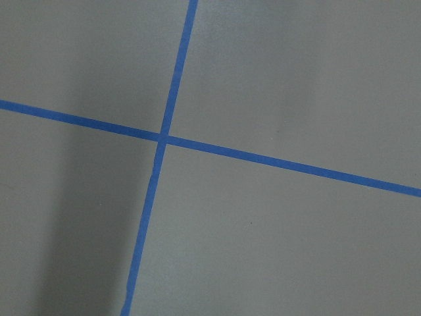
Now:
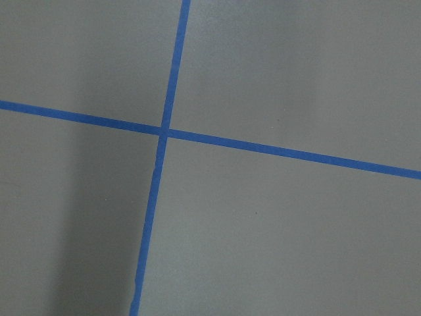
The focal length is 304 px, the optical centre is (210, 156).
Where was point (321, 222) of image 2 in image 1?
[315, 234]
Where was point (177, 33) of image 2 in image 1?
[181, 39]
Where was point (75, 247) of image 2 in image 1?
[67, 250]
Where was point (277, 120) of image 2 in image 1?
[277, 132]
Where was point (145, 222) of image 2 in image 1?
[140, 228]
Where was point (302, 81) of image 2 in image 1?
[303, 94]
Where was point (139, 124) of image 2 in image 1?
[138, 129]
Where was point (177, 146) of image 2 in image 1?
[176, 153]
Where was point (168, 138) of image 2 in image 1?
[167, 145]
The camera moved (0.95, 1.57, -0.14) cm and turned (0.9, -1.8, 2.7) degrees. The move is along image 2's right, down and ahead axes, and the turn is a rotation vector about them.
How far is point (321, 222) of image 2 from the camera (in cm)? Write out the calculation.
Same point in image 1: (315, 234)
Lens distortion: small
Without the rotation = (315, 234) rotated by (-0.9, 1.8, -2.7) degrees = (330, 235)
Disparity in y = 235 - 222 = 13 px
Pixels from centre = 235 - 156 = 79 px
Depth = (focal length * move down - pixels from centre * move ahead) / disparity = (304 * 1.57 - 79 * (-0.14)) / 13 = (477.28 - (-11.06)) / 13 = 488.34 / 13 = 37.6 cm
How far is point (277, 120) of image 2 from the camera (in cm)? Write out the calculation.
Same point in image 1: (277, 132)
Lens distortion: small
Without the rotation = (277, 132) rotated by (-0.9, 1.8, -2.7) degrees = (286, 133)
Disparity in y = 133 - 120 = 13 px
Pixels from centre = 133 - 156 = -23 px
Depth = (focal length * move down - pixels from centre * move ahead) / disparity = (304 * 1.57 - (-23) * (-0.14)) / 13 = (477.28 - 3.22) / 13 = 474.06 / 13 = 36.5 cm
